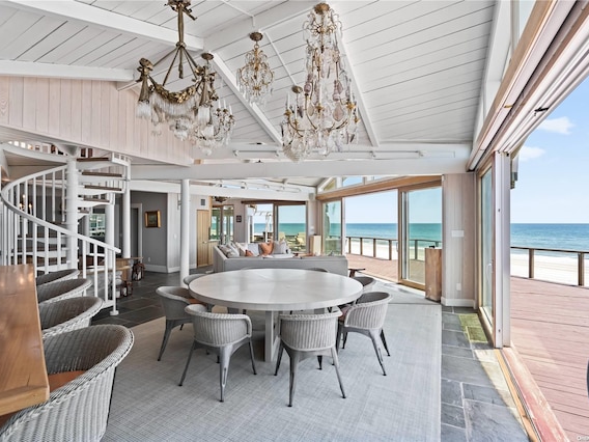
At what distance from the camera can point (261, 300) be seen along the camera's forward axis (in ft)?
8.76

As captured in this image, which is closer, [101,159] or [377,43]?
[377,43]

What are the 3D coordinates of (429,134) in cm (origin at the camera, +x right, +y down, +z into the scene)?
(211, -136, 522)

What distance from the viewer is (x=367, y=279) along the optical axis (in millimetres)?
3940

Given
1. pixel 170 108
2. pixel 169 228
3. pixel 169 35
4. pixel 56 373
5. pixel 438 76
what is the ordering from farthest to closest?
pixel 169 228
pixel 438 76
pixel 169 35
pixel 170 108
pixel 56 373

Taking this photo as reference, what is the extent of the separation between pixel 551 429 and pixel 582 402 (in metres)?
0.48

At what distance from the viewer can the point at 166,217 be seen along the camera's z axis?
28.7 ft

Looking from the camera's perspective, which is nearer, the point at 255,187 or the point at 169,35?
the point at 169,35

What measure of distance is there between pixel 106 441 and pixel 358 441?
154 cm

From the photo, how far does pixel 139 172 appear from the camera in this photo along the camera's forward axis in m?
5.97

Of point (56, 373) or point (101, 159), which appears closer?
point (56, 373)

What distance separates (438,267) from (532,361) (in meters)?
2.61

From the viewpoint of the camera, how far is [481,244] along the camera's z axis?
494 centimetres

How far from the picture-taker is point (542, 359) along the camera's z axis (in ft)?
10.5

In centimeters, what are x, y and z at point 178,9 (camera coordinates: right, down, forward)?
(-78, -143, 219)

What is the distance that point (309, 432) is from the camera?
6.90ft

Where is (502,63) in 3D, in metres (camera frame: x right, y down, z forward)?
(2.05, -1.55, 3.33)

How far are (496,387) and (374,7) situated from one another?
3.28 meters

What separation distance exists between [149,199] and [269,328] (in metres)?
7.16

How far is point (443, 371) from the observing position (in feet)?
9.88

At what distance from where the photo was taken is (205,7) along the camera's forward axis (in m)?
2.67

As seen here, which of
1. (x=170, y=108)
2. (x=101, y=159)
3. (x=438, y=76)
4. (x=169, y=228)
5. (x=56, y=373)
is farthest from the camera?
(x=169, y=228)

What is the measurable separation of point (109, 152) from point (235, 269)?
255 cm
